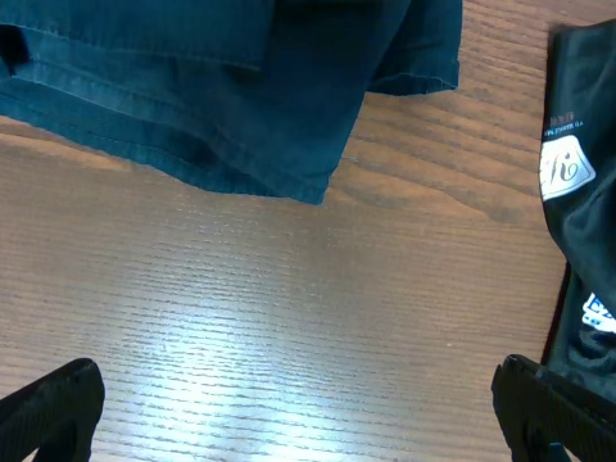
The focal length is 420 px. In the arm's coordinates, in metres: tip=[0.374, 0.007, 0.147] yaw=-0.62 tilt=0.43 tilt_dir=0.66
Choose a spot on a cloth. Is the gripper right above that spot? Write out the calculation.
Cloth: at (207, 87)
Spot straight below the gripper: (264, 275)
Gap right in the picture ≈ -0.031 m
Gap up in the picture ≈ 0.100 m
Picture right, in the arm's axes = (cos(yaw), sin(yaw)) = (cos(-0.62), sin(-0.62)) = (0.814, -0.581)
Picture up, in the arm's axes = (-sin(yaw), cos(yaw)) = (0.581, 0.814)
Move = gap right × picture right + gap up × picture up = -0.031 × (0.814, -0.581) + 0.100 × (0.581, 0.814) = (0.033, 0.099) m
New position = tip + move = (0.374, 0.007) + (0.033, 0.099) = (0.407, 0.106) m
Distance to move = √(0.033² + 0.099²) = 0.104 m
Lined up (within 0.02 m)? 0.104 ≥ 0.02, so no
